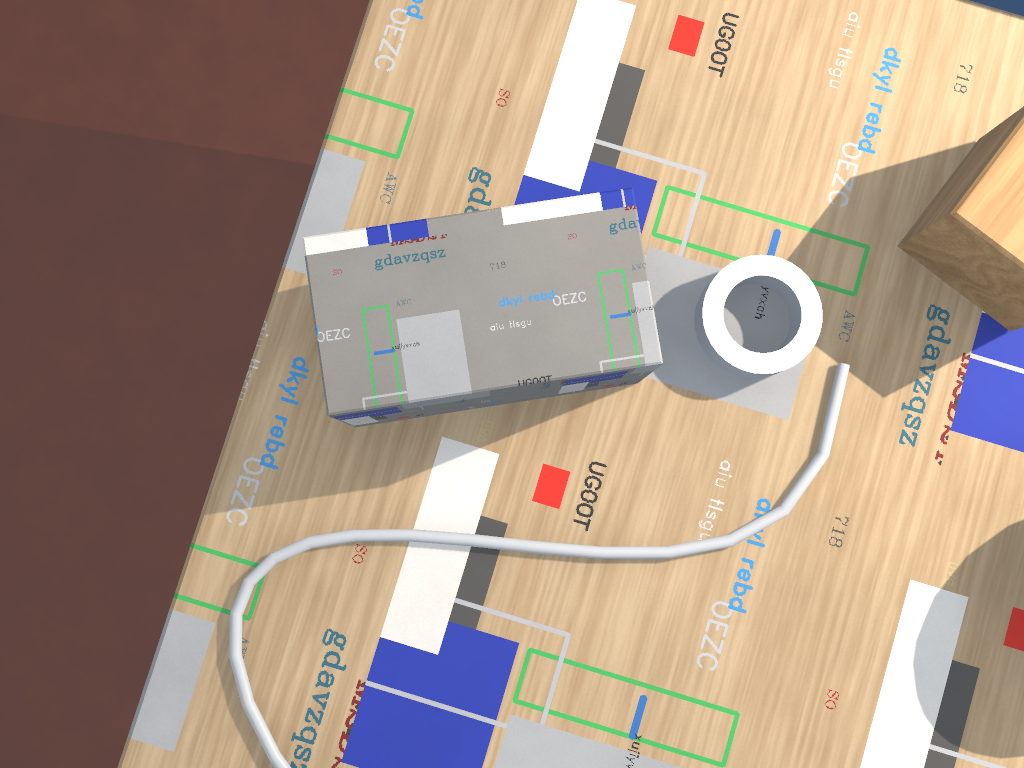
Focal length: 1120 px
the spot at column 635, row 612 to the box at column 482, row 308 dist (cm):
15
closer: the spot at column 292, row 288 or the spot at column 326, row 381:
spot at column 326, row 381
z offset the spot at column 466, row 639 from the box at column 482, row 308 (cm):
7
